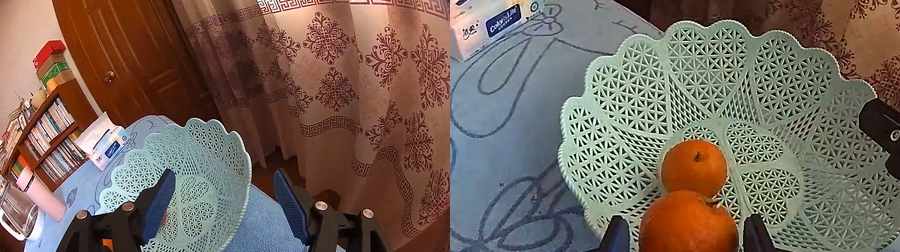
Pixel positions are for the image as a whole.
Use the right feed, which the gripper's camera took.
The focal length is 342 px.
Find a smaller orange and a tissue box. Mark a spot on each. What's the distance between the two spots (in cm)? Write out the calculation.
Smaller orange: pixel (693, 167), depth ≈ 19.5 cm
Tissue box: pixel (483, 16), depth ≈ 29.3 cm
Difference across the image ≈ 25.7 cm
Depth difference = 29.3 − 19.5 = 9.8 cm
Total distance = √(difference across the image² + depth difference²) = √(25.7² + 9.8²) = 27.5 cm
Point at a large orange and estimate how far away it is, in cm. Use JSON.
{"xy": [688, 238], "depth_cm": 9.8}
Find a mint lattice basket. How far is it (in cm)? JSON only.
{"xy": [745, 81], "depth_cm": 27.6}
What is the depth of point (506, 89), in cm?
26.7
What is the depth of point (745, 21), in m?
0.837
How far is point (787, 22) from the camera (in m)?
0.802
